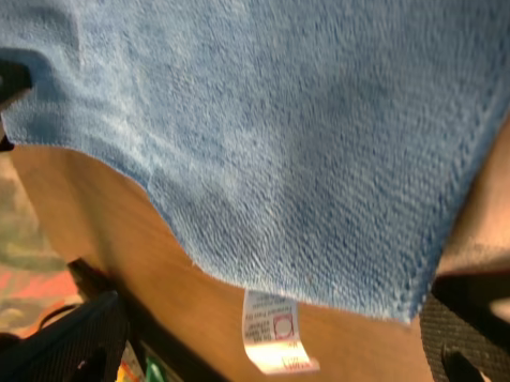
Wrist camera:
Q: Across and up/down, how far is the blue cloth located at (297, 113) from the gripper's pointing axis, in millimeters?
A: Move the gripper 9 millimeters right and 49 millimeters up.
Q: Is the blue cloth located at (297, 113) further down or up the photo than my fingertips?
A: The blue cloth located at (297, 113) is further up in the photo.
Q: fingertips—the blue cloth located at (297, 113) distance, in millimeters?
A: Looks like 58 millimeters.
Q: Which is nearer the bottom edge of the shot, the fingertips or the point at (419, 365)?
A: The point at (419, 365) is closer to the bottom edge than the fingertips.
